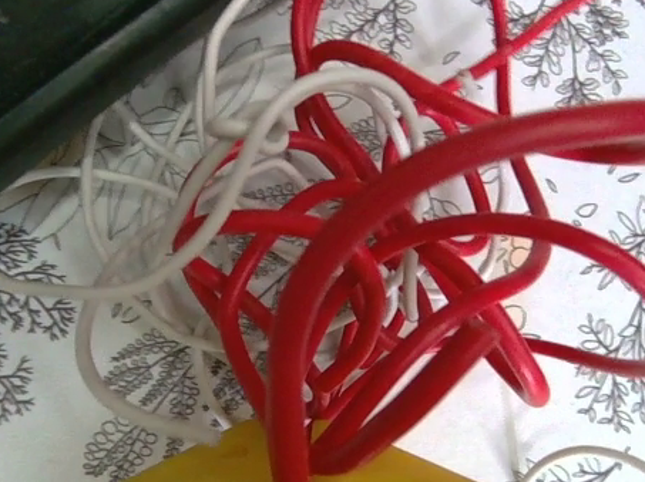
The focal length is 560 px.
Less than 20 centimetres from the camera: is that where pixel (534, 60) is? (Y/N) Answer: Y
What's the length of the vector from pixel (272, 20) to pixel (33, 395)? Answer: Approximately 8.6 centimetres.
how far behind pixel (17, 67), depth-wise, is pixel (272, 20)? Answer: It's 4.7 centimetres farther away.
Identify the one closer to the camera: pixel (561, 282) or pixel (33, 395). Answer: Pixel (33, 395) is closer.
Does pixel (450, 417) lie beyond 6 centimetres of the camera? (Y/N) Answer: Y
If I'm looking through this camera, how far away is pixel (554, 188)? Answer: Estimated at 12.4 centimetres.
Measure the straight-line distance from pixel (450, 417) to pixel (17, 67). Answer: approx 9.5 centimetres
